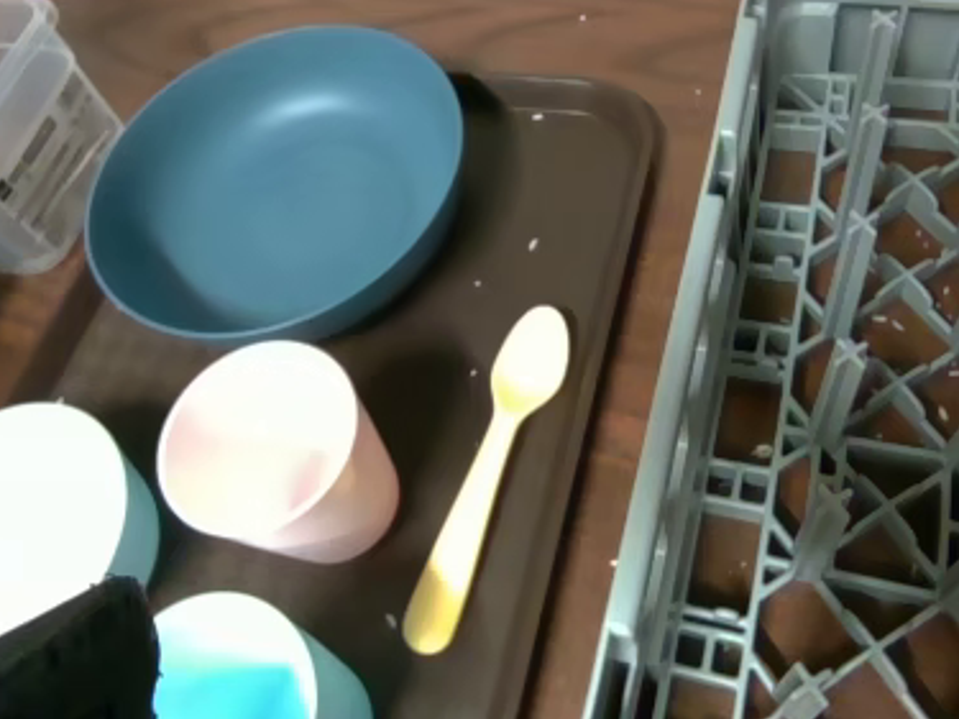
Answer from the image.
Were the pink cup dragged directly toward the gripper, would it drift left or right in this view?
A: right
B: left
A: right
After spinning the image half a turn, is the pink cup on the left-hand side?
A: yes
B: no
B: no
